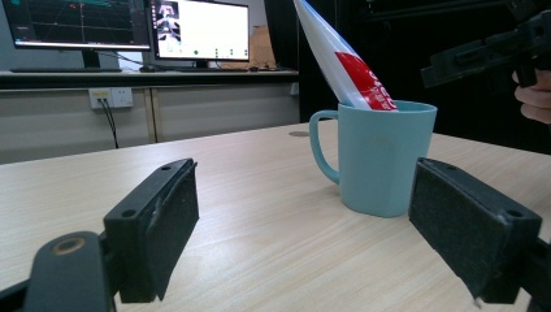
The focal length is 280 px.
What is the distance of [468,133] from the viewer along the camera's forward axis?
1.031m

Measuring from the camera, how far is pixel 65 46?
1.394m

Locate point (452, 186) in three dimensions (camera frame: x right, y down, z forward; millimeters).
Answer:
(49, 8, 78)

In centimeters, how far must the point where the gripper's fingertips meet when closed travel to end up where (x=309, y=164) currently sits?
29.2

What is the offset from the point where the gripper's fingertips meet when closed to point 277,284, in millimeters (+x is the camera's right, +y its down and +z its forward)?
(-8, 76, 70)

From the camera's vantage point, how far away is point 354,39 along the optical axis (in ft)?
4.871

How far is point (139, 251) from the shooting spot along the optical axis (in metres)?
0.065

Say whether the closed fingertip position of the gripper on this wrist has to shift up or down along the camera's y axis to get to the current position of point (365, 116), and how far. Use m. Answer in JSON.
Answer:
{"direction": "up", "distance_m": 0.041}

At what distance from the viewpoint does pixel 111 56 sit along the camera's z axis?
159.2 centimetres

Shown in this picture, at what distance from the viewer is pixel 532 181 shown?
0.352m

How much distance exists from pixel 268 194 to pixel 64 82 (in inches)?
38.09

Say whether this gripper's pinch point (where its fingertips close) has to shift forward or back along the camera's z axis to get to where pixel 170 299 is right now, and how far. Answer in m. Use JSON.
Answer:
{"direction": "forward", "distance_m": 0.057}

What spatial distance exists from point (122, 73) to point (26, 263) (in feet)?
3.292

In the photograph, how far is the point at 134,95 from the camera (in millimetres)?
1306

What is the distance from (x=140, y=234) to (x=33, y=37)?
5.836 ft

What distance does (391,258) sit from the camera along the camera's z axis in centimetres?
20.8

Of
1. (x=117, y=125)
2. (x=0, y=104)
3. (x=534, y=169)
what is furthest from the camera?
(x=117, y=125)

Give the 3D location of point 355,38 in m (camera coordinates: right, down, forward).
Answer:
(0.423, -0.625, 1.490)

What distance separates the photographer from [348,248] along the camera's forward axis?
0.219m

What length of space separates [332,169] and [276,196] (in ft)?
0.217

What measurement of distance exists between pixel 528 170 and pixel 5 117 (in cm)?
151.7

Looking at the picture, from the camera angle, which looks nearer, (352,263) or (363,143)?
(352,263)

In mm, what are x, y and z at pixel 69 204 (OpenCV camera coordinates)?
(-207, 49, 282)

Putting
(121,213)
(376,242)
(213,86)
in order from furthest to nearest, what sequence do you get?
(213,86) → (376,242) → (121,213)

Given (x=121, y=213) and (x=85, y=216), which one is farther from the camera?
(x=85, y=216)

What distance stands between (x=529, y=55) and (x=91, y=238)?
341 mm
